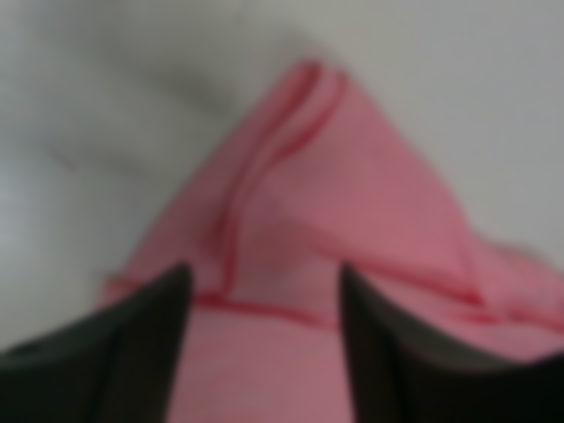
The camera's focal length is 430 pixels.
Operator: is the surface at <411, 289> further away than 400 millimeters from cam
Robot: no
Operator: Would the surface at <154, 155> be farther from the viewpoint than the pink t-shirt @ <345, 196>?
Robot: no
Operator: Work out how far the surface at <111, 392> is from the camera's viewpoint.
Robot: 79 millimeters
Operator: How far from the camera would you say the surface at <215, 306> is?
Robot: 206 millimeters
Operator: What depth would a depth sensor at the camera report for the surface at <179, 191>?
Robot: 178 millimeters
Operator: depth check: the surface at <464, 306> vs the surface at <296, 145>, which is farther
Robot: the surface at <464, 306>
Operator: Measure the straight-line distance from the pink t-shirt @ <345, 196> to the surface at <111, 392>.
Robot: 152 millimeters
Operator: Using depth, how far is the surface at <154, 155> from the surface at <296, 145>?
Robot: 61 millimeters
